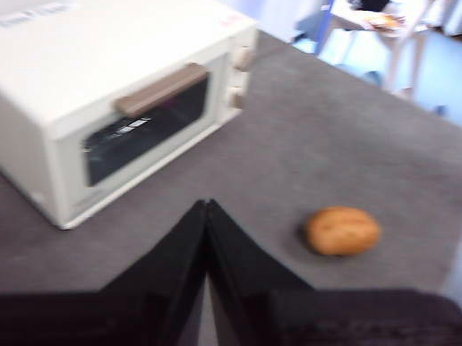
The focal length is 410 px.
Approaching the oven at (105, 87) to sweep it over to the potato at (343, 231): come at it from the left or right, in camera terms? left
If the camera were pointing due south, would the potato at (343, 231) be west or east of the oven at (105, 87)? west
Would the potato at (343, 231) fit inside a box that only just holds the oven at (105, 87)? yes
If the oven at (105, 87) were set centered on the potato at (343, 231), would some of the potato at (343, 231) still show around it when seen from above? no
